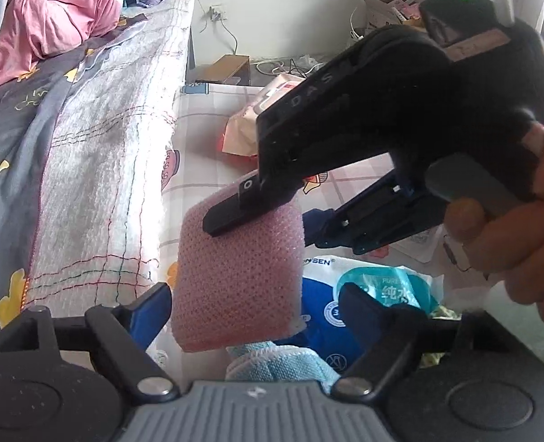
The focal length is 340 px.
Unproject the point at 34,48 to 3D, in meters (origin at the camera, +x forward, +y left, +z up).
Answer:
(0.590, 0.576, 0.418)

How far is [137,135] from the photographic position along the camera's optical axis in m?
0.339

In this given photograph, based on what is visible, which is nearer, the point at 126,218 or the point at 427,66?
the point at 427,66

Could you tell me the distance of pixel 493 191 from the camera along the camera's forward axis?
11.3 cm

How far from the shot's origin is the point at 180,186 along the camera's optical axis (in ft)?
1.162

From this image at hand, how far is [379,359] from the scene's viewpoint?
2.79 inches

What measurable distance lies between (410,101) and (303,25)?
73.79 inches

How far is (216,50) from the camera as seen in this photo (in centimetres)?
169.8

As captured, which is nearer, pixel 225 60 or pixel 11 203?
pixel 11 203

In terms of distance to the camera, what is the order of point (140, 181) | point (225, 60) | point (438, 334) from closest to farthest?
1. point (438, 334)
2. point (140, 181)
3. point (225, 60)

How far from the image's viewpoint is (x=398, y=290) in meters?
0.225

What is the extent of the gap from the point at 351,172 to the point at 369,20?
5.622 ft

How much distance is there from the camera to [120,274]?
0.216 metres

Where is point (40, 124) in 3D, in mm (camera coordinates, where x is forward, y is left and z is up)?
(388, 333, 138)

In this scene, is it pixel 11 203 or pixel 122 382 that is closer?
pixel 122 382

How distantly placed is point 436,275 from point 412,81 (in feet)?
0.774

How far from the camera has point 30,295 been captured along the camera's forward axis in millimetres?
206

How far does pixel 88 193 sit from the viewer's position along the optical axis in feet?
0.908

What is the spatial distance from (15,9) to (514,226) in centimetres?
93.9

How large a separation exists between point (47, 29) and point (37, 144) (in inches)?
18.04

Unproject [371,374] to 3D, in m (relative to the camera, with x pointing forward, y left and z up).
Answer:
(0.066, -0.022, -0.033)

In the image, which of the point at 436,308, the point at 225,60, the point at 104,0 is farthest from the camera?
the point at 225,60

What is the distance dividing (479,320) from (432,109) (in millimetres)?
81
